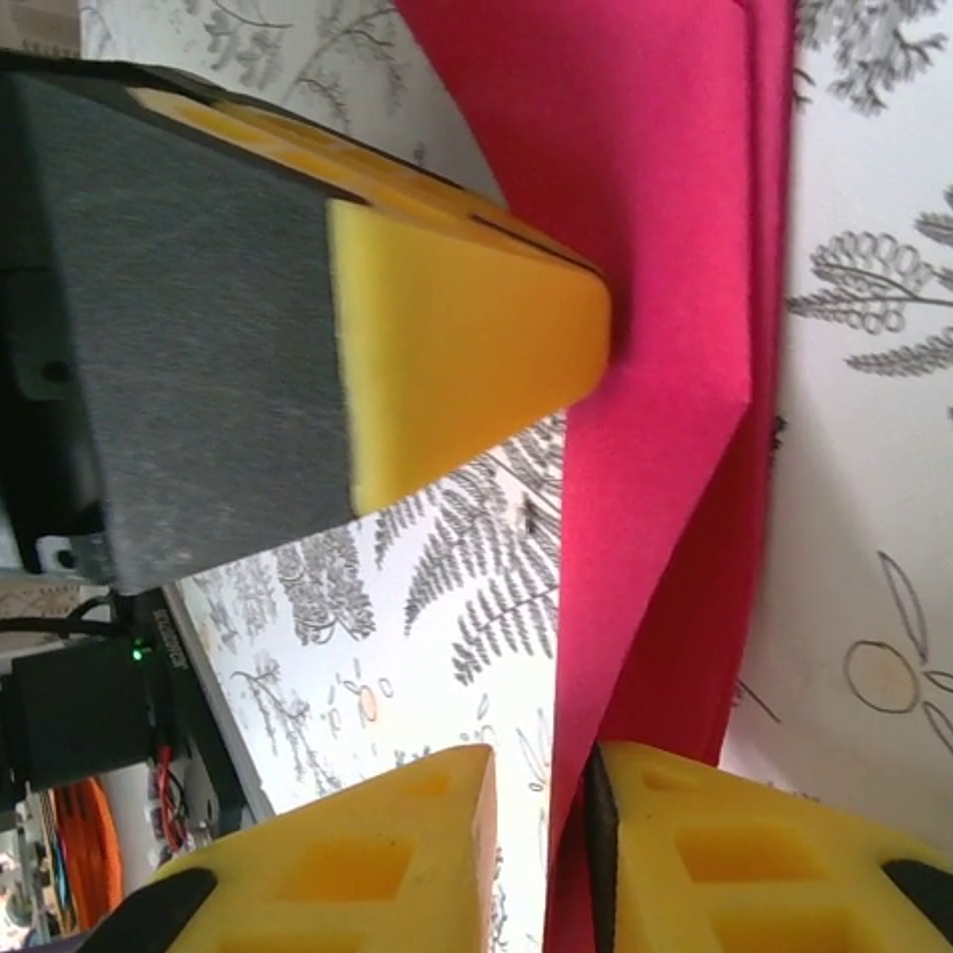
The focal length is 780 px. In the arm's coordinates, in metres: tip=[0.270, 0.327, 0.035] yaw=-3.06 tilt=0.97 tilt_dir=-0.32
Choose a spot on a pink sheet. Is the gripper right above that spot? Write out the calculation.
Pink sheet: at (630, 120)
Going straight down, the gripper lands at: (632, 742)
Error right in the image ≈ -0.005 m
Error up in the image ≈ 0.081 m
Image right, in the arm's axes = (cos(yaw), sin(yaw)) = (cos(-3.06), sin(-3.06)) = (-0.997, -0.082)
Image up, in the arm's axes = (-sin(yaw), cos(yaw)) = (0.082, -0.997)
Move = error right · image right + error up · image up = -0.005 · (-0.997, -0.082) + 0.081 · (0.082, -0.997) = (0.012, -0.080) m
New position = tip + move = (0.270, 0.327) + (0.012, -0.080) = (0.282, 0.247) m
Length of the move = √(0.012² + (-0.080)²) = 0.081 m
Lined up (within 0.02 m)? 0.081 ≥ 0.02, so no
